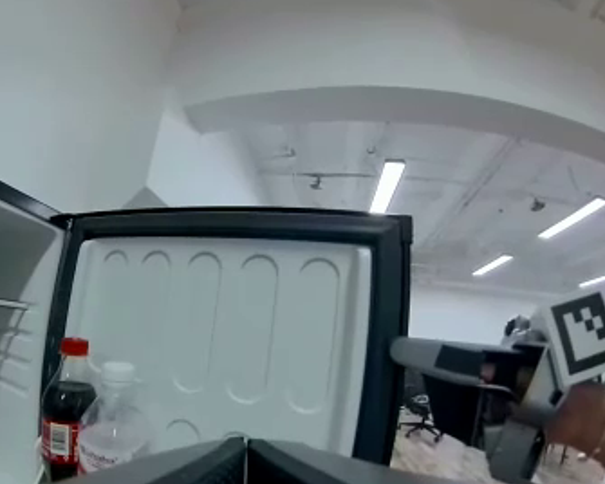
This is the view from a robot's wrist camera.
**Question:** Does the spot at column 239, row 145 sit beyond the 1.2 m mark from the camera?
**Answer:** Yes.

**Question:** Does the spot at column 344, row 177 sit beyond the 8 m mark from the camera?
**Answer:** No.

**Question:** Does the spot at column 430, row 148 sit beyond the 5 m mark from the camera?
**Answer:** No.

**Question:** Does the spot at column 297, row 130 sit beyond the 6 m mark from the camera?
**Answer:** No.

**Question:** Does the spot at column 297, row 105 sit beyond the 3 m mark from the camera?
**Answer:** No.

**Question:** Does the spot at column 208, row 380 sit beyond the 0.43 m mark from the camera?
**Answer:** No.

